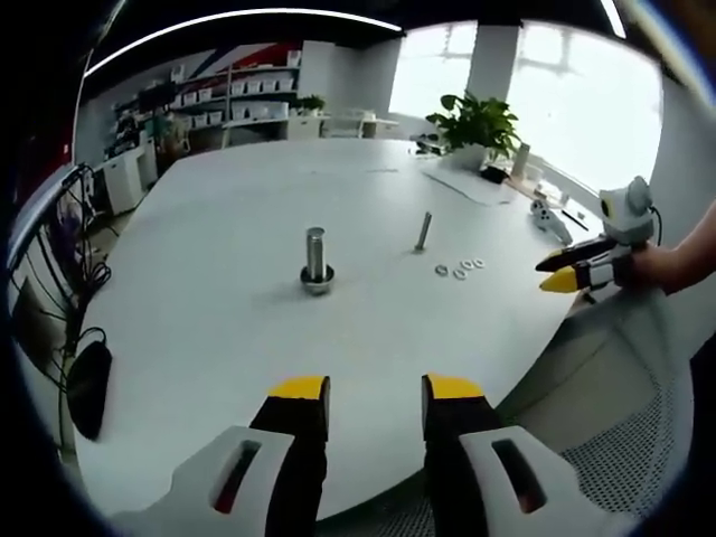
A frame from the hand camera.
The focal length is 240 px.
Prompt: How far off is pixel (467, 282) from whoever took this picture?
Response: About 11.7 in.

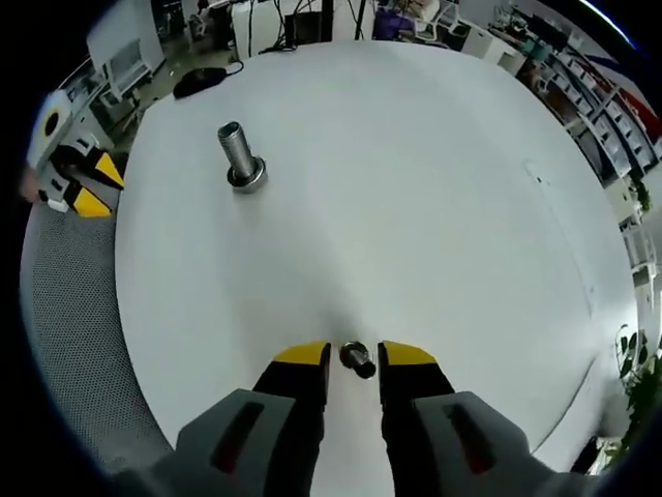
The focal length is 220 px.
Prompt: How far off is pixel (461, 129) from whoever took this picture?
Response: About 9.6 in.

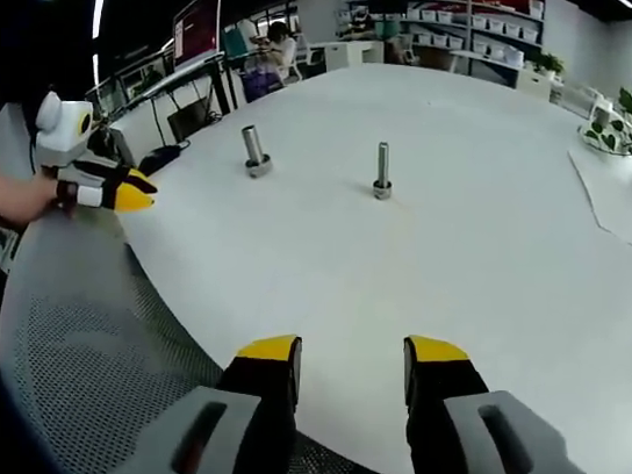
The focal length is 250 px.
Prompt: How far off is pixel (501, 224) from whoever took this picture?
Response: About 7.7 in.

